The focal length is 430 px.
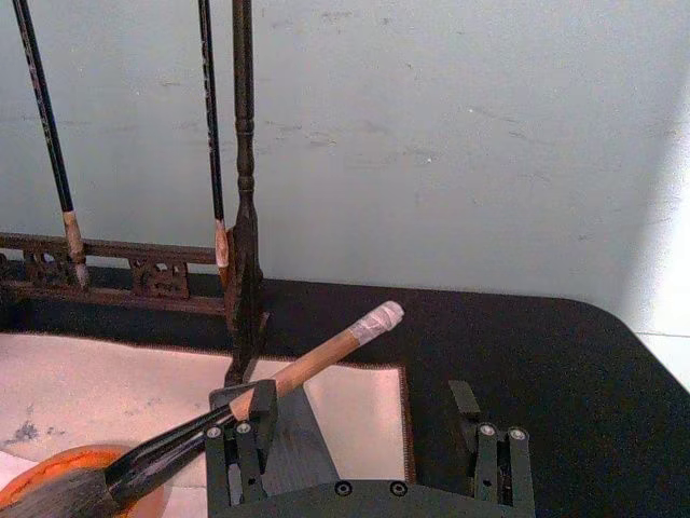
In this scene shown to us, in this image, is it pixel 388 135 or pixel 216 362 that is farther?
pixel 388 135

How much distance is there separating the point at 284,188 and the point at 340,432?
275 mm

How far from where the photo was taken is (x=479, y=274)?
50.6cm

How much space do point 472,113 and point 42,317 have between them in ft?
1.566

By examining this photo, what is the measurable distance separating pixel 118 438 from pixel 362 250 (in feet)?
1.008

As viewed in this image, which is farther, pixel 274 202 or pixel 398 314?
pixel 274 202

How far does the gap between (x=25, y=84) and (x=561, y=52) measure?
21.70 inches

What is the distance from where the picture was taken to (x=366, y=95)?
430 mm

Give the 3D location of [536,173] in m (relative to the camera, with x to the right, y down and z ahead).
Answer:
(0.206, -0.092, 0.449)

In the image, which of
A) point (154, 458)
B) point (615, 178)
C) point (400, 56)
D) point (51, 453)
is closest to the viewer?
point (154, 458)

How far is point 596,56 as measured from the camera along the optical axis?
39.8 cm

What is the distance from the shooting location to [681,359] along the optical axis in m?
0.529

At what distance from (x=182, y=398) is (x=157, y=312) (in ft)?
0.416

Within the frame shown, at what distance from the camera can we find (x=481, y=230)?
1.580ft

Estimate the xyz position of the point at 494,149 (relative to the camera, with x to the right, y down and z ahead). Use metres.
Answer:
(0.158, -0.115, 0.442)

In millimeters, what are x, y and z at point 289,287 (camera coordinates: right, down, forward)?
(-63, 33, 503)

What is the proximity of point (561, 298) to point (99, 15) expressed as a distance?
22.90 inches

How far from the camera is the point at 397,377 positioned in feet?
1.193

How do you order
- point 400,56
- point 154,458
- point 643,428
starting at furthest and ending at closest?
1. point 400,56
2. point 643,428
3. point 154,458

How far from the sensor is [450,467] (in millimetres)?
289

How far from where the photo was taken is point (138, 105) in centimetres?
45.2

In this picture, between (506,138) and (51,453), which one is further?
(506,138)

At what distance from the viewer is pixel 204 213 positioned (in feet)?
1.639
